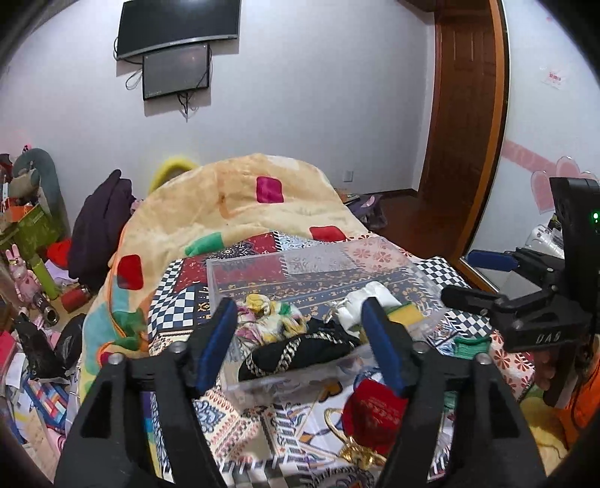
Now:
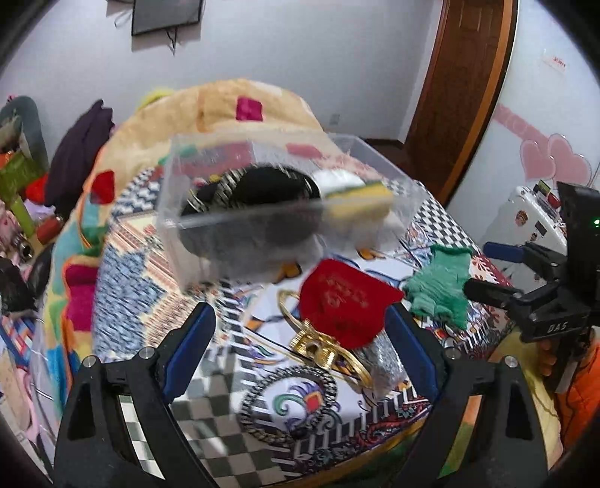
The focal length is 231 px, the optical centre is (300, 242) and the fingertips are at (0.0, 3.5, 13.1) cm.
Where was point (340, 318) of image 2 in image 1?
[377, 435]
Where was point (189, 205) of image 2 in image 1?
[249, 371]
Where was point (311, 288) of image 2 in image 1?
[352, 408]
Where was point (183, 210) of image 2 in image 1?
[244, 374]
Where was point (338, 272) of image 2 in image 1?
[375, 396]
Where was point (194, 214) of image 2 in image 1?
[254, 378]
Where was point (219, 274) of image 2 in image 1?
[272, 399]
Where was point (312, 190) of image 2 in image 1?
[354, 345]
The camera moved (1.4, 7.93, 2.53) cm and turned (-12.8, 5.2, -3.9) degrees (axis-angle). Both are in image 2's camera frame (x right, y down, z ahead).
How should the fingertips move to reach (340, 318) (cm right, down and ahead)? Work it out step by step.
Match in image 1: (377, 435)
Lens distortion: too large to triangulate
Depth by eye ≈ 14.4 cm
Right of the camera ≈ 2.6 cm
Down from the camera ≈ 5.0 cm
From the fingertips = (right, down, depth) − fingertips = (2.6, 5.0, 14.4) − (0.0, 3.5, 13.1) = (2.6, 1.5, 1.3) cm
Would the fingertips close on that exact spot? maybe
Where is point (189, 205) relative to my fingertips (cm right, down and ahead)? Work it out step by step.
Match in image 1: (249, 371)
Lens distortion: too large to triangulate
Depth by eye ≈ 13.5 cm
Right of the camera ≈ -7.1 cm
Down from the camera ≈ -2.4 cm
From the fingertips = (right, down, depth) − fingertips = (-7.1, -2.4, 13.5) − (0.0, 3.5, 13.1) = (-7.1, -5.9, 0.4) cm
Would the fingertips close on that exact spot? no
